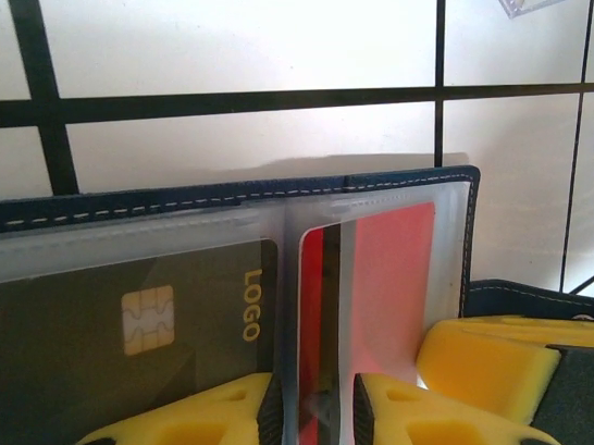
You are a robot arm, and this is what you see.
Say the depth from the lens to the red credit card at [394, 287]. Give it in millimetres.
112

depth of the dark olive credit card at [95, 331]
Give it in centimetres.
7

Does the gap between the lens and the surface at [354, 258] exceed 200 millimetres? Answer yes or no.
No.

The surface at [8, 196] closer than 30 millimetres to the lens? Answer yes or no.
No.

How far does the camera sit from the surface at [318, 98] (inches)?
4

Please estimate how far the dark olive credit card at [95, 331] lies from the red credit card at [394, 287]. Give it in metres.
0.07

